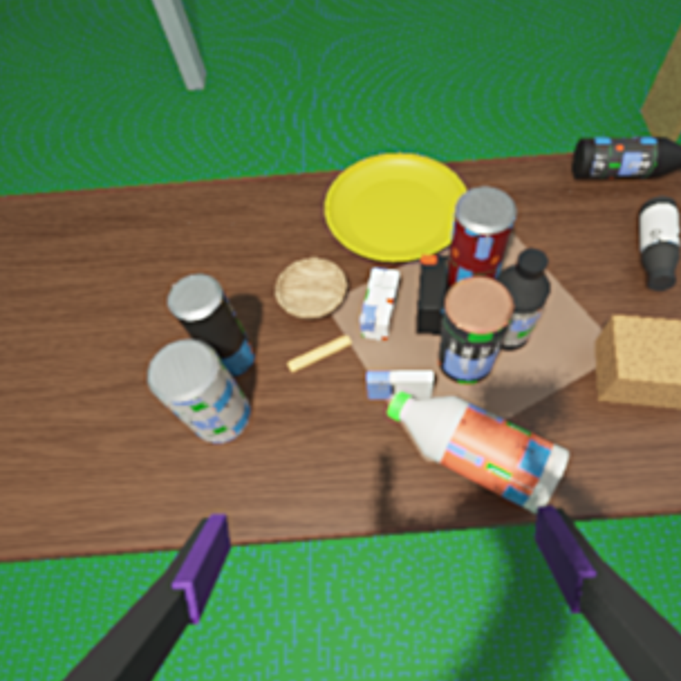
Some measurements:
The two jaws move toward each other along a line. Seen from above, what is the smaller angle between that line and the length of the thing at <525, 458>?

31 deg

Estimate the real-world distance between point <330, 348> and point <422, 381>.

134 mm

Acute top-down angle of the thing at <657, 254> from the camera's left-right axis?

77 deg

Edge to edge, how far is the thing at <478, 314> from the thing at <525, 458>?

35 mm

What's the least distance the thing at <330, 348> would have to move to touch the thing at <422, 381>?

67 mm

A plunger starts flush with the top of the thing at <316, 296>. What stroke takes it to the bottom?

19 mm

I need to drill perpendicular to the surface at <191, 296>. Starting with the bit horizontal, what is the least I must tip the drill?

90 deg

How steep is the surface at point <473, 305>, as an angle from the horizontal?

0 deg

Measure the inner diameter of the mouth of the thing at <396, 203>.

188 mm

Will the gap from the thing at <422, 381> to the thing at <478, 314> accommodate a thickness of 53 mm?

no

